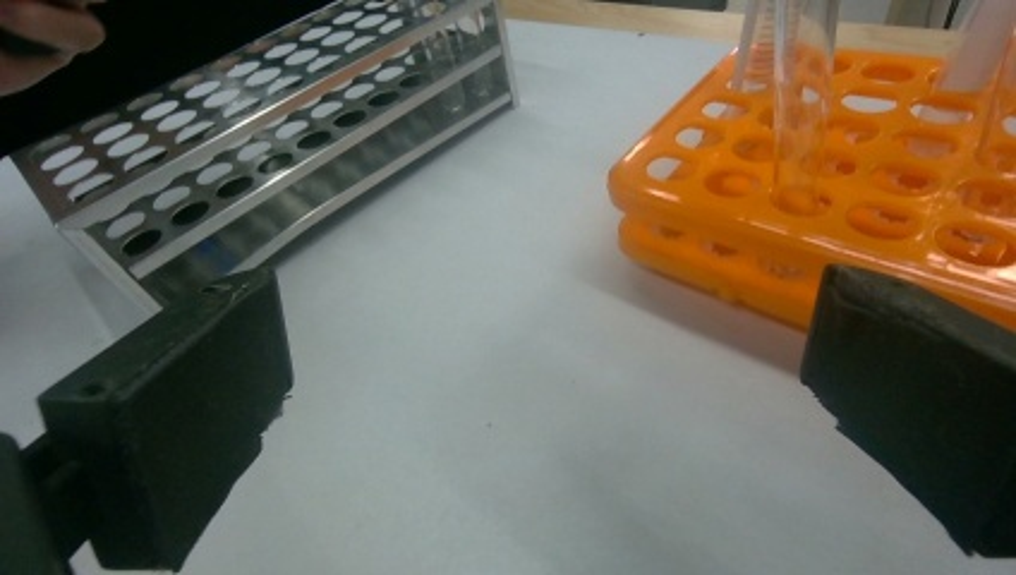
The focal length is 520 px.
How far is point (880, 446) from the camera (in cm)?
7.4
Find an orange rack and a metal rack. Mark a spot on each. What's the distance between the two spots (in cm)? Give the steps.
Orange rack: at (916, 219), depth ≈ 15.0 cm
Metal rack: at (173, 197), depth ≈ 24.9 cm
Difference in the image plane ≈ 28.0 cm
Depth difference = 24.9 - 15.0 = 9.9 cm
Total distance = √(difference in the image plane² + depth difference²) = √(28.0² + 9.9²) = 29.7 cm
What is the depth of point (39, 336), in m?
0.27
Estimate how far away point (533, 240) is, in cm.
24.8
